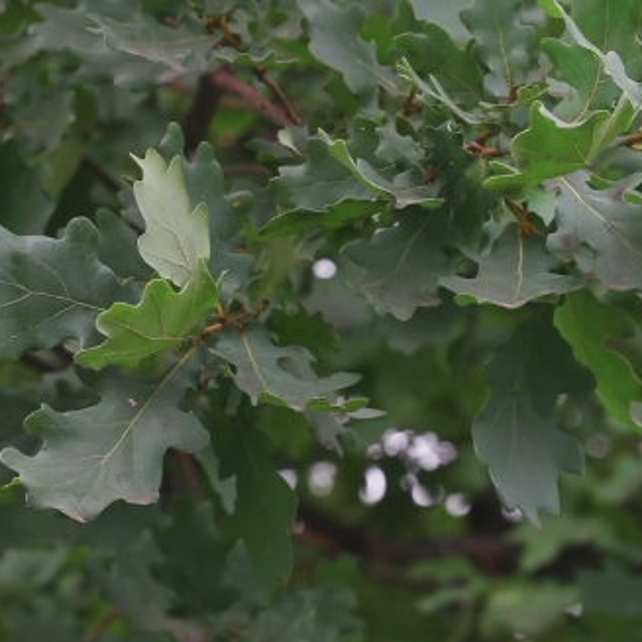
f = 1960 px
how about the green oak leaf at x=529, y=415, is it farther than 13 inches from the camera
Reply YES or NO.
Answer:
YES.
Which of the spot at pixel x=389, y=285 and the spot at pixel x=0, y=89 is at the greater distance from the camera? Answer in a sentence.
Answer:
Of the pair the spot at pixel x=389, y=285 and the spot at pixel x=0, y=89, the one farther out is the spot at pixel x=0, y=89.
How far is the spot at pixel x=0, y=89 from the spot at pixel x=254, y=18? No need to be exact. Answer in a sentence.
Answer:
The distance separating the spot at pixel x=0, y=89 and the spot at pixel x=254, y=18 is roughly 5 inches.
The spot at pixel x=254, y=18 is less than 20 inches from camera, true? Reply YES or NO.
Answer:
NO.
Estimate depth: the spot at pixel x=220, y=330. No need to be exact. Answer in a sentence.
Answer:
Along the camera's viewing axis, the spot at pixel x=220, y=330 is 25 inches out.
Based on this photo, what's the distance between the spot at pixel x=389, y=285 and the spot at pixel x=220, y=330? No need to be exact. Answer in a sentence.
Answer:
The distance of the spot at pixel x=389, y=285 from the spot at pixel x=220, y=330 is about 2 inches.
